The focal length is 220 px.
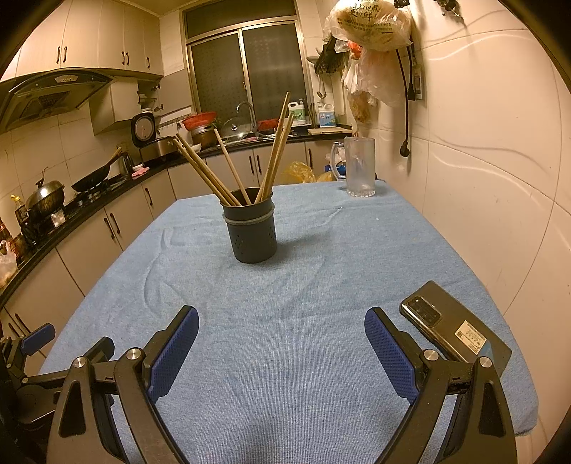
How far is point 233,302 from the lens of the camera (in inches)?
10.98

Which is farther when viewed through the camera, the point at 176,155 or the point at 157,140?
the point at 176,155

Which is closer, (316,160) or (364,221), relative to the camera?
(364,221)

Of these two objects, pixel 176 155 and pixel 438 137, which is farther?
pixel 176 155

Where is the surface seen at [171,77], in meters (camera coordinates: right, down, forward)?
(-1.083, -1.670, 1.469)

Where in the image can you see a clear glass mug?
(358, 166)

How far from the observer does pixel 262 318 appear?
9.89 inches

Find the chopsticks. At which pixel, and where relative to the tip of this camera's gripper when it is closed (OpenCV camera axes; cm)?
[274,157], offset (-1.0, -16.5, 17.0)

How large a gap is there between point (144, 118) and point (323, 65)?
1552 mm

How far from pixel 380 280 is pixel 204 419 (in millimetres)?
271

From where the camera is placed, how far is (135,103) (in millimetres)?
1246

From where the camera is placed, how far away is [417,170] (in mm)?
599

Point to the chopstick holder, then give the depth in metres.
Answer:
(251, 230), 0.316 metres

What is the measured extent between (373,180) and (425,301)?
0.392 m

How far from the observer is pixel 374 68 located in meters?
0.503

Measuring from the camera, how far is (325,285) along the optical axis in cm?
28.5

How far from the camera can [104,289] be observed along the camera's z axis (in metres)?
0.321

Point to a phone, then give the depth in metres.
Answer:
(453, 330), 0.172 metres

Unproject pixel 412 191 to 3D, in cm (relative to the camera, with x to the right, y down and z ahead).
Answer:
(47.2, -19.6, 66.8)

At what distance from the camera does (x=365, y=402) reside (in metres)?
0.147

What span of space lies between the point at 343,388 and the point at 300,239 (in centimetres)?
26.8
